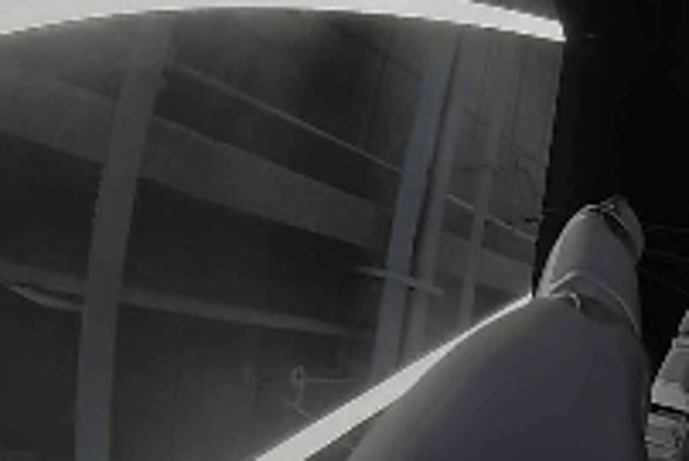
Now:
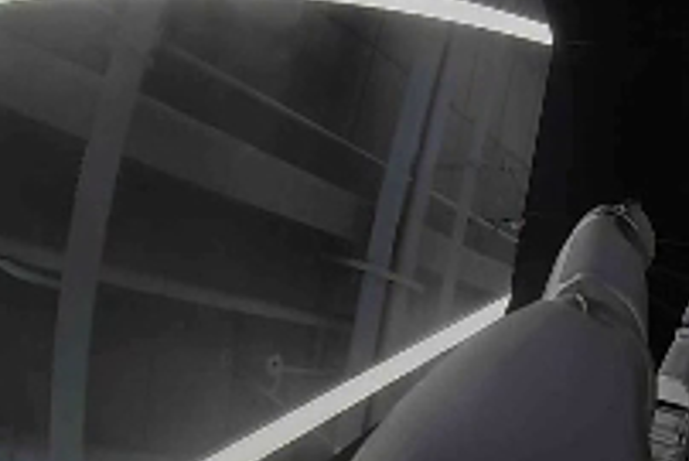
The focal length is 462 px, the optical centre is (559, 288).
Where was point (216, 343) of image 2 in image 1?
[238, 358]
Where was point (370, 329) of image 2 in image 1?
[392, 336]
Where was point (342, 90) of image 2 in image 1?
[355, 99]
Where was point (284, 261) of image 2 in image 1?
[304, 273]
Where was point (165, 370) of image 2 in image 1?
[188, 387]
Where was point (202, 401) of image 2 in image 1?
[227, 416]
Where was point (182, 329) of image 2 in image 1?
[204, 346]
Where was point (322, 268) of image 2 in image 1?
[341, 277]
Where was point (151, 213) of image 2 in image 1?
[169, 232]
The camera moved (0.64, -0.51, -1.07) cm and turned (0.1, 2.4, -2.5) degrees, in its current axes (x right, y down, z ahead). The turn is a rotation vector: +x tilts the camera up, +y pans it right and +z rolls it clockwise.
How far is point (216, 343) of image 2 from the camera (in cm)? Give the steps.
Match in image 1: (238, 358)
Lens distortion: too large to triangulate
Depth ~ 180.2 cm
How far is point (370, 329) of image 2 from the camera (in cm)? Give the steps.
Match in image 1: (392, 336)
Lens distortion: too large to triangulate
Depth ~ 212.3 cm
